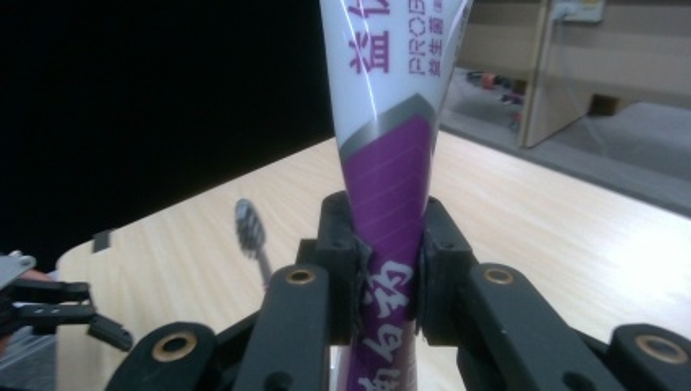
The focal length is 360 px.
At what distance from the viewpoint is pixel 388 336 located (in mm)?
80

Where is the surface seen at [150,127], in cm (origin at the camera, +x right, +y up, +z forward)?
(-34.3, 11.9, 62.3)

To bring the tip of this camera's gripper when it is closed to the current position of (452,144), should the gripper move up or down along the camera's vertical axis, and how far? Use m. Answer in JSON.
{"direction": "up", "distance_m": 0.091}

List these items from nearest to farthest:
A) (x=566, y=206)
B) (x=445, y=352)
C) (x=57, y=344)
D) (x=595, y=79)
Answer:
(x=445, y=352), (x=57, y=344), (x=566, y=206), (x=595, y=79)

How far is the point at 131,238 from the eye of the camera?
47.9cm

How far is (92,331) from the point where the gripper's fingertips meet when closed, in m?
0.309

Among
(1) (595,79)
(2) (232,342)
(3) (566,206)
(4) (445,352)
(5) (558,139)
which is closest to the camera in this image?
(2) (232,342)

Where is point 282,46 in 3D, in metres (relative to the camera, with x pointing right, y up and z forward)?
(-0.120, 0.289, 0.685)

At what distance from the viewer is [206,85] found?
0.643 m

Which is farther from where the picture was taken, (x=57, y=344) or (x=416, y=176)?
(x=57, y=344)

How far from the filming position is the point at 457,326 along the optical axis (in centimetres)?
7.6

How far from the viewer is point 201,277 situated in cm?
40.2

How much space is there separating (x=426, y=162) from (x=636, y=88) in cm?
174.3

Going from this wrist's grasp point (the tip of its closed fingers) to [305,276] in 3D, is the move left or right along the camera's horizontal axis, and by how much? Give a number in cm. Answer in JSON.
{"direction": "left", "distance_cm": 1.7}

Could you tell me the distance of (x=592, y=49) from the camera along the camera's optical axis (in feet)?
4.658

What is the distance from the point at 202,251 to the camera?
0.439 meters

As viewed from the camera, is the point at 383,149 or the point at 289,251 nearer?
the point at 383,149

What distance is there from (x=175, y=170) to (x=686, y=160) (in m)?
2.092

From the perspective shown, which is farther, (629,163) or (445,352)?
(629,163)

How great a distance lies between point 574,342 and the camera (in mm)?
52

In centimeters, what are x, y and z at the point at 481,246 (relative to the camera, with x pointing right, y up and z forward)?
(15.0, -5.7, 38.9)

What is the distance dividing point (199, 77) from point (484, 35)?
5.269 ft

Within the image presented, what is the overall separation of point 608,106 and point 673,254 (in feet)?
7.029

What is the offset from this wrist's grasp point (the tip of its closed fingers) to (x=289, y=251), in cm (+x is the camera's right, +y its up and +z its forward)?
(-7.4, -6.0, 30.7)

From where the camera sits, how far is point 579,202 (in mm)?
429

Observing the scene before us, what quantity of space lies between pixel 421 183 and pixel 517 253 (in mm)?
346

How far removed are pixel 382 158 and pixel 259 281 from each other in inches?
13.50
